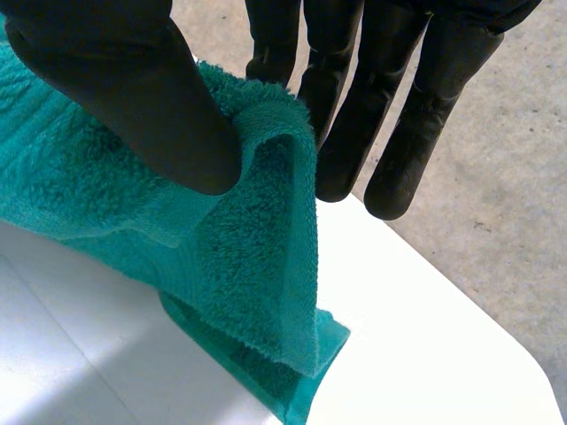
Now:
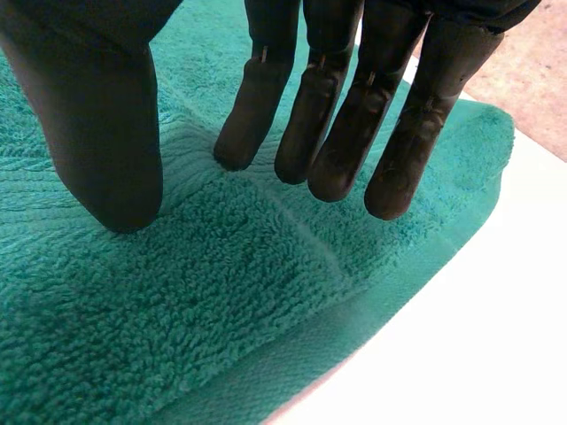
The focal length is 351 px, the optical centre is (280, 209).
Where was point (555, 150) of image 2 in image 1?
[420, 250]
